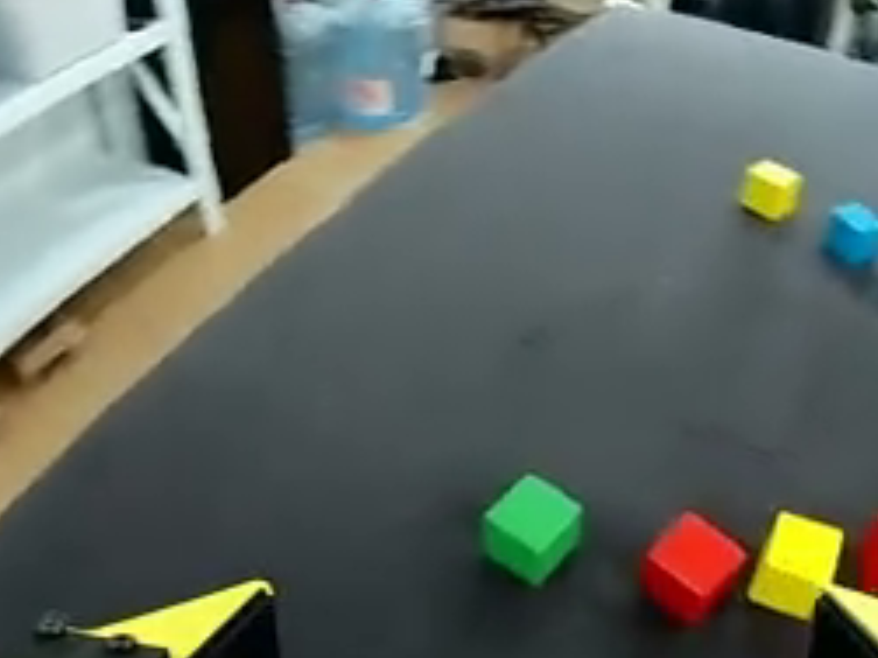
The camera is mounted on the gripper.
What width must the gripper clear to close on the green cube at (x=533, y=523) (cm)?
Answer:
Approx. 4.1 centimetres
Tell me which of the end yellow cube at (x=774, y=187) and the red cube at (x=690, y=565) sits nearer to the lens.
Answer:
The red cube
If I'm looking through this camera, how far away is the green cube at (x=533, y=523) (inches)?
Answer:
Approx. 11.7 inches
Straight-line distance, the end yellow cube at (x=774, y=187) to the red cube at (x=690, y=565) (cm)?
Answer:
Approx. 32.6 centimetres
